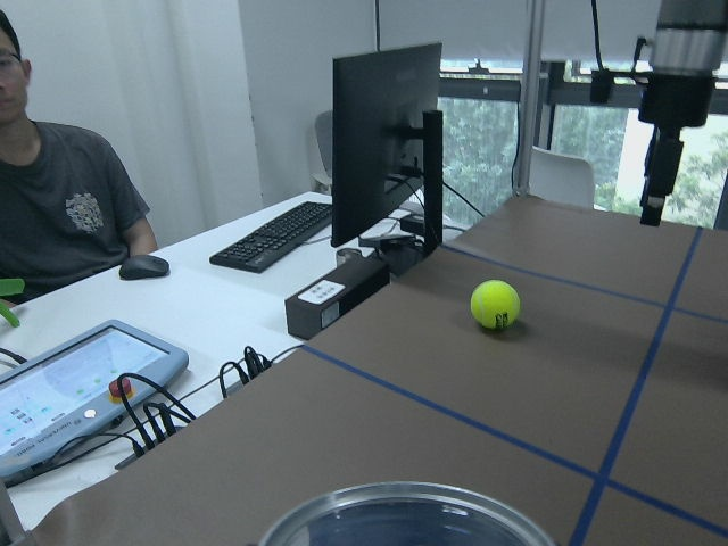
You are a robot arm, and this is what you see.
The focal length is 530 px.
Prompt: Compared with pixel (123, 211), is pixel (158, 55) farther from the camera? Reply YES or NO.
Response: YES.

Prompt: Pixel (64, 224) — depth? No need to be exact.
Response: Approx. 4 ft.

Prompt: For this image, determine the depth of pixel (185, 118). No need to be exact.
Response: Approx. 8 ft.

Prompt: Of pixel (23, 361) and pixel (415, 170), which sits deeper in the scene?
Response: Pixel (415, 170).

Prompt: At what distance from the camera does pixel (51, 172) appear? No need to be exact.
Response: Approx. 4 ft.

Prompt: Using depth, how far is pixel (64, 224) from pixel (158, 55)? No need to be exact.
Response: Approx. 4 ft.

